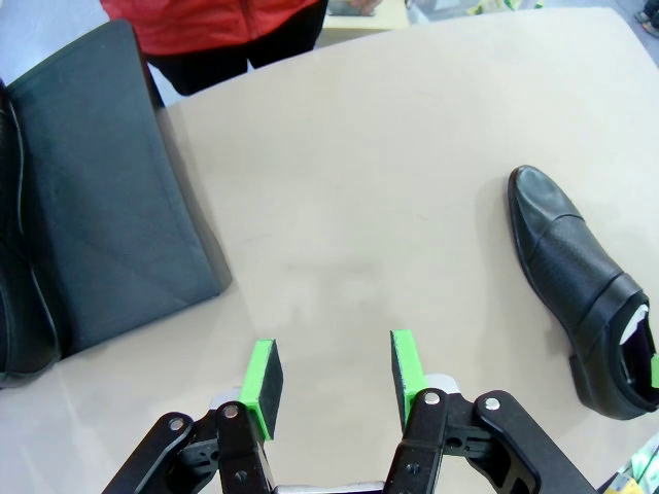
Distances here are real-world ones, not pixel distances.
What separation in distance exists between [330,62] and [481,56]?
0.182 m

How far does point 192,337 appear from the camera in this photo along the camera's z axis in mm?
315

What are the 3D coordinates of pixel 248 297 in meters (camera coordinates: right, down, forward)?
(-0.072, 0.040, 0.323)

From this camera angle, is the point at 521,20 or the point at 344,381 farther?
the point at 521,20

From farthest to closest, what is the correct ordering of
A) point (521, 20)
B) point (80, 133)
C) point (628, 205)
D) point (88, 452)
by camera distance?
1. point (521, 20)
2. point (628, 205)
3. point (88, 452)
4. point (80, 133)

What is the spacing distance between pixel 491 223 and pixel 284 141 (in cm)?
21.7

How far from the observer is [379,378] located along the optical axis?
1.036ft

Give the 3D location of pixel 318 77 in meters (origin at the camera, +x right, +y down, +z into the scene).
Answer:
(-0.012, -0.182, 0.360)

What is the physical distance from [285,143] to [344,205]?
3.28 inches

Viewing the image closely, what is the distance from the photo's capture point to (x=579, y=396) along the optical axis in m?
0.314

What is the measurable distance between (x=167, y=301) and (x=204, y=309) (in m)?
0.064

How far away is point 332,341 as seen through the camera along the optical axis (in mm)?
320

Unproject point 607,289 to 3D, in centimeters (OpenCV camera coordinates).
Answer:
(23.6, 3.2, 25.6)

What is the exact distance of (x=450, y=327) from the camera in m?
0.325

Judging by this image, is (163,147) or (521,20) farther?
(521,20)

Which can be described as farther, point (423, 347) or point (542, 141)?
point (542, 141)

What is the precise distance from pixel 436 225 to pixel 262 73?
23.7cm

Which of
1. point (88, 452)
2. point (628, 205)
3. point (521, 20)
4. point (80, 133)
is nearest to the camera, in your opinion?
point (80, 133)

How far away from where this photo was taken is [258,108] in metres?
0.352

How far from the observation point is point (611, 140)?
368 millimetres

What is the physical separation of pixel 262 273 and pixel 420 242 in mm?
146

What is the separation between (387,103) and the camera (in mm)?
358

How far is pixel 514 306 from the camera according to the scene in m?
0.330
